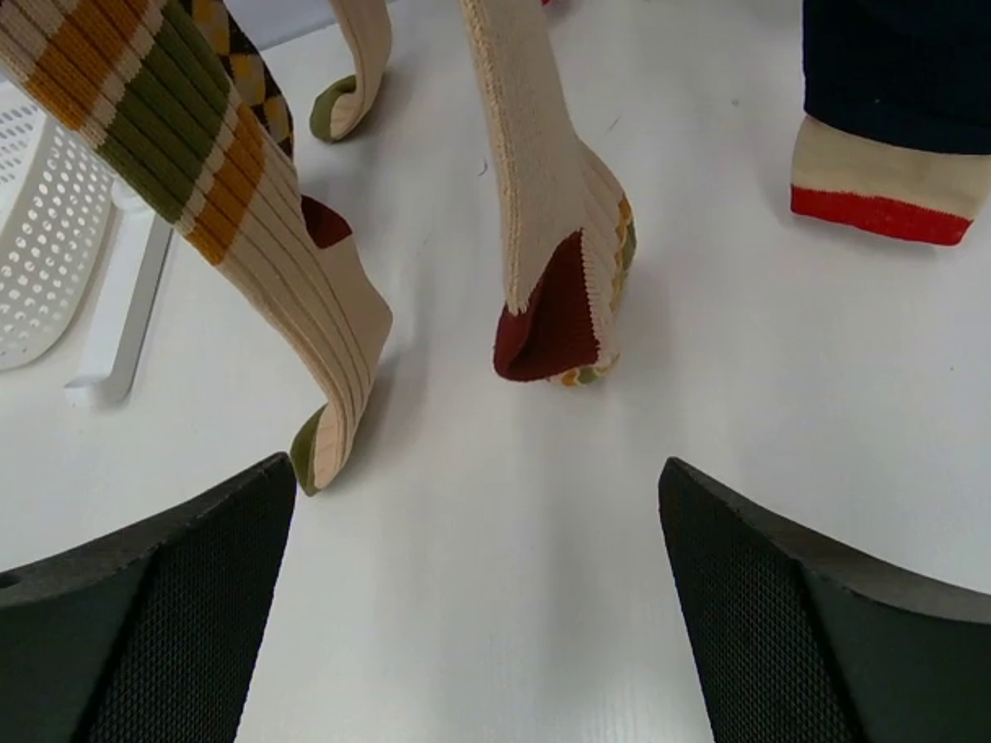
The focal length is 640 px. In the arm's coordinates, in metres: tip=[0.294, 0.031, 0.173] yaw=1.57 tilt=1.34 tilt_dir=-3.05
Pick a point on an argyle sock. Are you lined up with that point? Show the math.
Argyle sock: at (127, 72)
Where the gripper would land if it went straight down: (609, 575)
Error right in the picture ≈ -0.089 m
Error up in the picture ≈ 0.114 m
Picture right, in the arm's axes = (cos(yaw), sin(yaw)) = (cos(1.57), sin(1.57)) = (0.001, 1.000)
Picture up, in the arm's axes = (-sin(yaw), cos(yaw)) = (-1.000, 0.001)
Move = error right × picture right + error up × picture up = -0.089 × (0.001, 1.000) + 0.114 × (-1.000, 0.001) = (-0.114, -0.089) m
Target = tip + move = (0.294, 0.031) + (-0.114, -0.089) = (0.180, -0.058) m
Distance to move = √((-0.114)² + (-0.089)²) = 0.145 m
Lined up (within 0.02 m)? 0.145 ≥ 0.02, so no
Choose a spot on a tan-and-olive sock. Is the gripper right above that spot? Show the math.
Tan-and-olive sock: at (341, 106)
Where the gripper would land if it went straight down: (609, 575)
Error right in the picture ≈ -0.156 m
Error up in the picture ≈ 0.320 m
Picture right, in the arm's axes = (cos(yaw), sin(yaw)) = (cos(1.57), sin(1.57)) = (0.001, 1.000)
Picture up, in the arm's axes = (-sin(yaw), cos(yaw)) = (-1.000, 0.001)
Move = error right × picture right + error up × picture up = -0.156 × (0.001, 1.000) + 0.320 × (-1.000, 0.001) = (-0.320, -0.156) m
Target = tip + move = (0.294, 0.031) + (-0.320, -0.156) = (-0.026, -0.125) m
Distance to move = √((-0.320)² + (-0.156)²) = 0.356 m
Lined up (within 0.02 m)? 0.356 ≥ 0.02, so no
